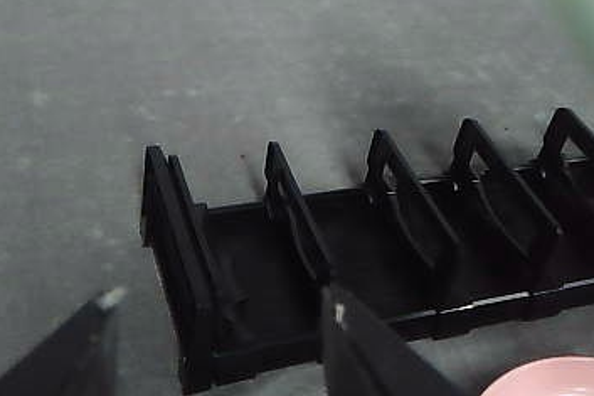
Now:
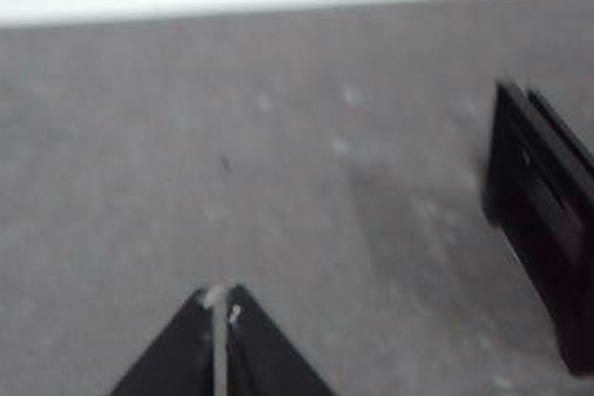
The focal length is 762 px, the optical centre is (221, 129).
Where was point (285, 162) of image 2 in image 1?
out of view
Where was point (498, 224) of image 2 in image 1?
[150, 249]
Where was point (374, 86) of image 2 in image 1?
[61, 85]
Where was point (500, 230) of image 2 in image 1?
[151, 254]
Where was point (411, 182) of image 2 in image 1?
[83, 203]
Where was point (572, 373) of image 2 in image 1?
[184, 393]
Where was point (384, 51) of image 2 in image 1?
[74, 38]
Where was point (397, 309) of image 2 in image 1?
hidden
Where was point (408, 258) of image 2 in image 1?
[71, 290]
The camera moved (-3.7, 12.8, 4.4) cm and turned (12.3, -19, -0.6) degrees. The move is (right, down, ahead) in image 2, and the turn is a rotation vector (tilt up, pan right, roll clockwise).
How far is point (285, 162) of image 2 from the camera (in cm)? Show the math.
Match in image 1: out of view, so can't triangulate
Depth by eye ~ 48.4 cm
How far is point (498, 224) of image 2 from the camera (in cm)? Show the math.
Match in image 1: (150, 249)
Lens distortion: small
With the camera's turn undone = (150, 249) rotated by (-12.3, 19, 0.6) degrees = (409, 433)
Disparity in y = 433 - 224 = 209 px
Pixels from centre = 433 - 129 = 304 px
Depth = (focal length * move down - pixels from centre * move ahead) / disparity = (762 * 12.8 - 304 * 4.4) / 209 = (9753.6 - 1337.6) / 209 = 8416 / 209 = 40.3 cm
